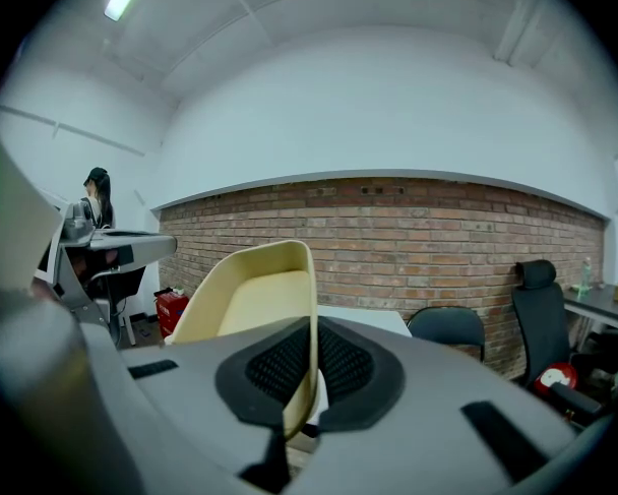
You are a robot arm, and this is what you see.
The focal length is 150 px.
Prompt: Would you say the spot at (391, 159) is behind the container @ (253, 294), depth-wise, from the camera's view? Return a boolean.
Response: True

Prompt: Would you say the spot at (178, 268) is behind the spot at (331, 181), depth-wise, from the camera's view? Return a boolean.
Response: True

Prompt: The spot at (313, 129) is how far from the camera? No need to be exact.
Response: Around 66 centimeters

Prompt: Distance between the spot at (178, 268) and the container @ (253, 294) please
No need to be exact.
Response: Around 168 centimeters

